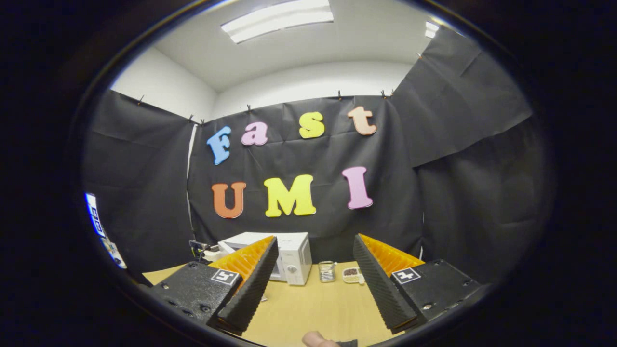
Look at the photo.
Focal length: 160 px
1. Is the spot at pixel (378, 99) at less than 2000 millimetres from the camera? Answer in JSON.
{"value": true}
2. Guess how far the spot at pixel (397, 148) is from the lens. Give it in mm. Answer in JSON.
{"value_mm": 972}
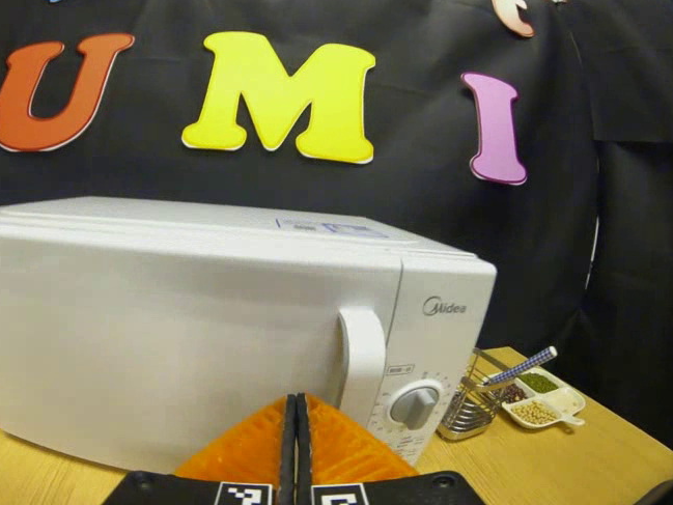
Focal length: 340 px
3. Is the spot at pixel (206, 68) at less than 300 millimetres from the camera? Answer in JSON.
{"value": false}
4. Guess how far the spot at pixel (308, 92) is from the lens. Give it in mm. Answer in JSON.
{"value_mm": 536}
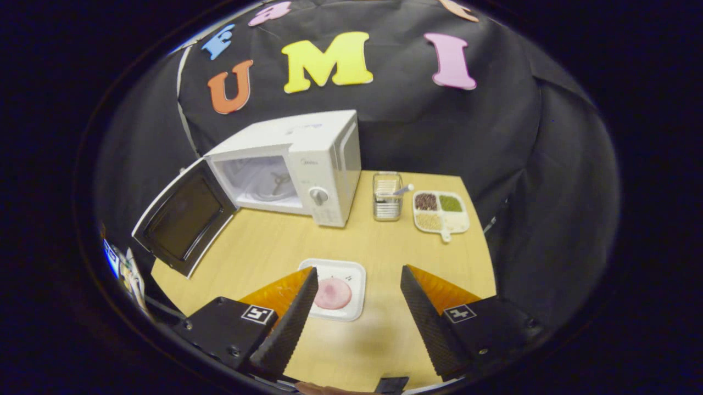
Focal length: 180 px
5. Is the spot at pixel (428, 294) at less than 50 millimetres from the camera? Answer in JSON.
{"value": false}
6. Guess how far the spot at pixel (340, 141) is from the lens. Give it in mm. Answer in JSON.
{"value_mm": 352}
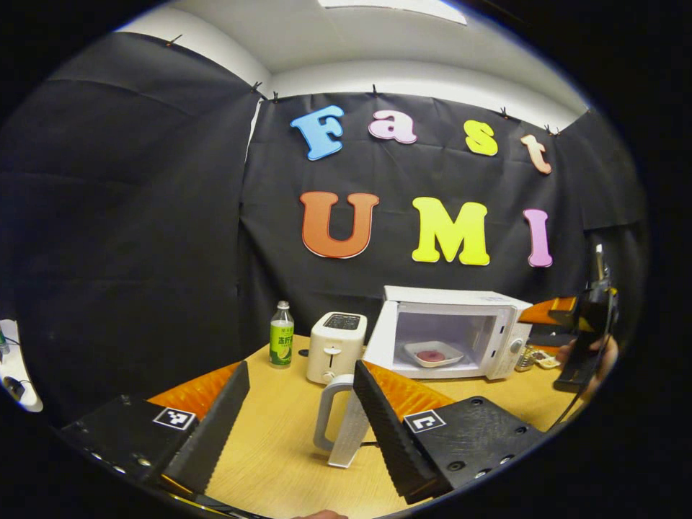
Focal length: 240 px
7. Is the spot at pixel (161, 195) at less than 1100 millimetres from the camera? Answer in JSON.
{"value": true}
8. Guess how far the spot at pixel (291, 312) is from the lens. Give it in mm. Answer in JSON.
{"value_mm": 911}
